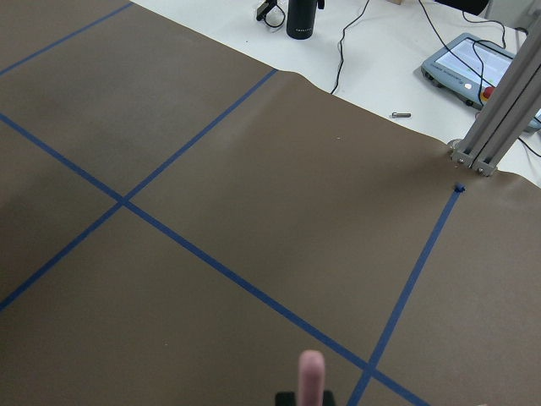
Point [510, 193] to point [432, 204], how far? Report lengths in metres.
0.133
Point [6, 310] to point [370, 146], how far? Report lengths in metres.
0.569
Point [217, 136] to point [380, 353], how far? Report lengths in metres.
0.412
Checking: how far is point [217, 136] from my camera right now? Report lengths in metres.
0.658
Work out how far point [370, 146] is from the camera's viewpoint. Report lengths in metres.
0.659
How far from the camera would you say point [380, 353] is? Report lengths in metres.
0.462
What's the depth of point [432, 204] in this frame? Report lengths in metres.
0.594
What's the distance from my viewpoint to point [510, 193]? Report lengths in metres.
0.613
